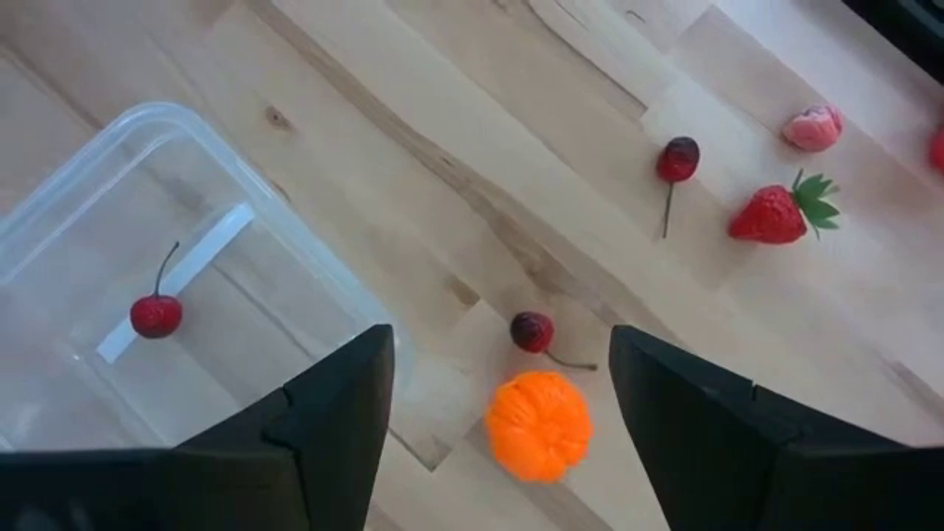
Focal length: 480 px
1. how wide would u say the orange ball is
5.2 centimetres.
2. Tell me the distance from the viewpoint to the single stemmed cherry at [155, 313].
24.2 centimetres.
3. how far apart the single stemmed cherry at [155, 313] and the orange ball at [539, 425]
19.9 centimetres.
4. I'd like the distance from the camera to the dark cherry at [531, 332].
24.5 centimetres.
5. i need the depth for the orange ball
22.4 centimetres.
